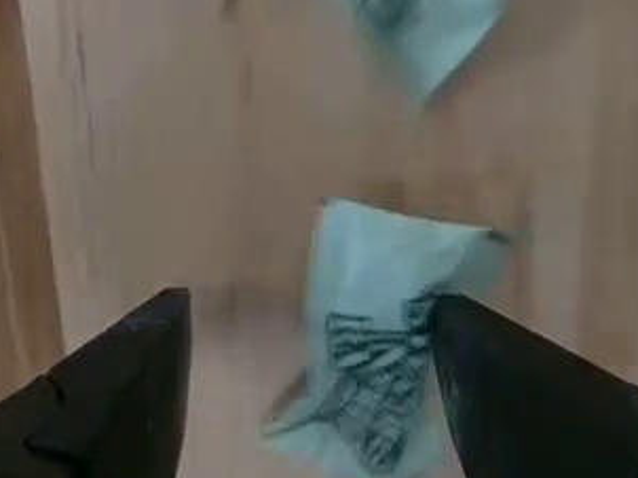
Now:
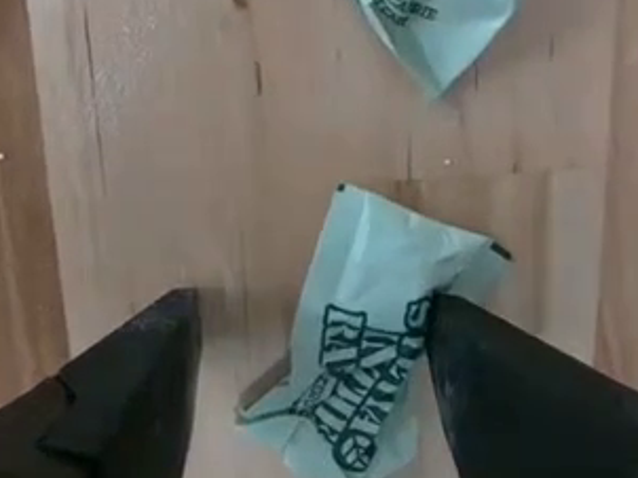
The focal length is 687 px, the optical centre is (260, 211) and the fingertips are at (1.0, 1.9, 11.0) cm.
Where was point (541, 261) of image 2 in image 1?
[527, 260]
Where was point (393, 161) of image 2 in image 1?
[383, 162]
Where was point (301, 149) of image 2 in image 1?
[294, 149]
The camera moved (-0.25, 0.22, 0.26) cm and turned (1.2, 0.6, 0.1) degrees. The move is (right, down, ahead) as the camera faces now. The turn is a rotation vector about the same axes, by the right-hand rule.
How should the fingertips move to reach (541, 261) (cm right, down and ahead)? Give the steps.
Same point in image 1: (527, 260)
Lens distortion: small
Without the rotation = (527, 260) rotated by (-1.2, -0.6, -0.1) degrees = (519, 274)
Shift in x = 519 - 541 = -22 px
Pixels from centre = 519 - 260 = 259 px
Depth = (focal length * move right - pixels from centre * move ahead) / shift = (687 * (-0.25) - 259 * 0.26) / (-22) = (-171.75 - 67.34) / (-22) = -239.09 / (-22) = 10.9 cm
Right of the camera = (x - centre x) * depth / focal length = (541 - 260) * 10.9 / 687 = 4.5 cm
Down from the camera = (y - centre y) * depth / focal length = (261 - 211) * 10.9 / 687 = 0.8 cm
From the fingertips = (right, down, depth) - fingertips = (4.5, 0.8, 10.9) - (1.0, 1.9, 11.0) = (3.5, -1.1, -0.1) cm
If I closed now, would that point be between the fingertips? maybe
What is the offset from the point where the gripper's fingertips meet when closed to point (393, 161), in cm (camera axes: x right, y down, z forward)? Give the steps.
Same point in image 1: (383, 162)
Lens distortion: small
Without the rotation = (383, 162) rotated by (-1.2, -0.6, -0.1) degrees = (375, 176)
Shift in x = 375 - 393 = -18 px
Pixels from centre = 375 - 260 = 115 px
Depth = (focal length * move right - pixels from centre * move ahead) / shift = (687 * (-0.25) - 115 * 0.26) / (-18) = (-171.75 - 29.9) / (-18) = -201.65 / (-18) = 11.2 cm
Right of the camera = (x - centre x) * depth / focal length = (393 - 260) * 11.2 / 687 = 2.2 cm
Down from the camera = (y - centre y) * depth / focal length = (161 - 211) * 11.2 / 687 = -0.8 cm
From the fingertips = (right, down, depth) - fingertips = (2.2, -0.8, 11.2) - (1.0, 1.9, 11.0) = (1.2, -2.7, 0.2) cm
If I closed now, would that point be between the fingertips? no
